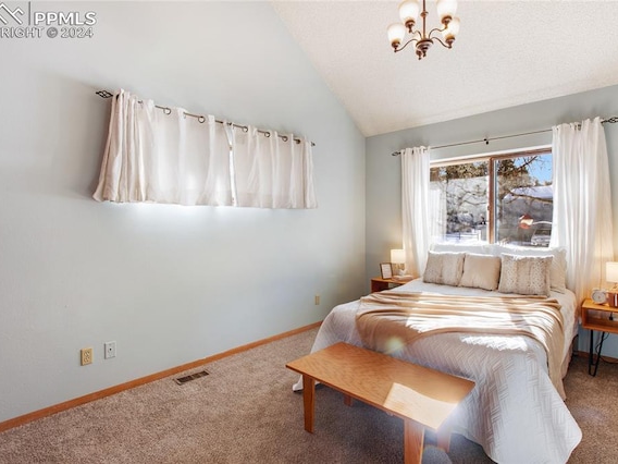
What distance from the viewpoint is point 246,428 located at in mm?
2042

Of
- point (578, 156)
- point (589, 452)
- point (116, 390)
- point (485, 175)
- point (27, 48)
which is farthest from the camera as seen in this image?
point (485, 175)

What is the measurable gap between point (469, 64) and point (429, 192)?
1404 mm

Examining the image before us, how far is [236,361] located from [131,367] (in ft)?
2.80

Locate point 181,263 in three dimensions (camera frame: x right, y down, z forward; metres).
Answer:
(-1.07, 0.26, 2.85)

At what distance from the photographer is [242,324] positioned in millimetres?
3293

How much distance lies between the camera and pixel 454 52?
3.27 meters

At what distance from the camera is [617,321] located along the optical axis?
2899 millimetres

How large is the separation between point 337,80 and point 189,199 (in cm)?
239

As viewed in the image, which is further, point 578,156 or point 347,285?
point 347,285

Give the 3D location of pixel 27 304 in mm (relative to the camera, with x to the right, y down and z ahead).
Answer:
(-1760, 453, 2131)

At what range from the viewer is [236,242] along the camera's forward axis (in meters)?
3.24

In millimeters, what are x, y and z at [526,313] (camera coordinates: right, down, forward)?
(1478, 552, 2331)

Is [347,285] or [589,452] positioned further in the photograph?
[347,285]

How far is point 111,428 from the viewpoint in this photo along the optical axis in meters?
2.07

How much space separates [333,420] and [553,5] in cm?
342

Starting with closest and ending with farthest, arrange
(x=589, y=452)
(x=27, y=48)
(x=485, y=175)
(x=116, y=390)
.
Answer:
(x=589, y=452), (x=27, y=48), (x=116, y=390), (x=485, y=175)

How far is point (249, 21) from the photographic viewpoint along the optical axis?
3.30m

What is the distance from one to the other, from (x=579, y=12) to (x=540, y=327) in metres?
2.41

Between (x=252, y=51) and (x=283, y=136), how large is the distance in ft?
2.80

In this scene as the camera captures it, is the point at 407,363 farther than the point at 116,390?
No

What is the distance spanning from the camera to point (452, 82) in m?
3.56

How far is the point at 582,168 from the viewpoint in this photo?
3.09 m
